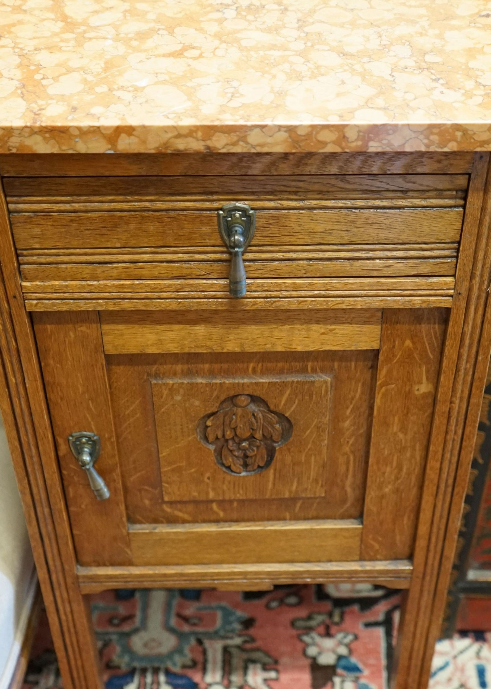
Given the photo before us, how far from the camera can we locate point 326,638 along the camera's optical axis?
1307 mm

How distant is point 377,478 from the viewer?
33.1 inches

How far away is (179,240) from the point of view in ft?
2.22

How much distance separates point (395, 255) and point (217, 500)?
0.32 meters

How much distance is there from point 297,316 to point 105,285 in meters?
0.16

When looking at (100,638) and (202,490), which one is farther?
(100,638)

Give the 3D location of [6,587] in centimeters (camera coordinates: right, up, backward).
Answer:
(-24, -24, -91)

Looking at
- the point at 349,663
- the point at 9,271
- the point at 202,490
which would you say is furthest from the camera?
the point at 349,663

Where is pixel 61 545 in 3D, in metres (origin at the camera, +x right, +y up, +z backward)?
(-0.18, -0.20, -0.88)

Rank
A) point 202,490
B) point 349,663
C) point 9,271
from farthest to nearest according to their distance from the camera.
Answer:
point 349,663
point 202,490
point 9,271

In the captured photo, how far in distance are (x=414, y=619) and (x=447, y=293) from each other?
0.42m

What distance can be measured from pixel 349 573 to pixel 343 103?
1.69 ft

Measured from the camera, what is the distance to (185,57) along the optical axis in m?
0.65

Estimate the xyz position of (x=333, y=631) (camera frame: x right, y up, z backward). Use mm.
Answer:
(129, -417, -1316)

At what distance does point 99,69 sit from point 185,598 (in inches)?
36.8

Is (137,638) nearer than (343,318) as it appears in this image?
No

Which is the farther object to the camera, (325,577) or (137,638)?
(137,638)

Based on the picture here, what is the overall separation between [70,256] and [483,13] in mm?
382

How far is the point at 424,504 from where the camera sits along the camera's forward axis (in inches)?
33.7

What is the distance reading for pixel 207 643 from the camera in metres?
1.30

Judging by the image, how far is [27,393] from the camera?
76cm

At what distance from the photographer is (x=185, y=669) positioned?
50.2 inches

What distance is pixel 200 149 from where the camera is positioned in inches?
23.4
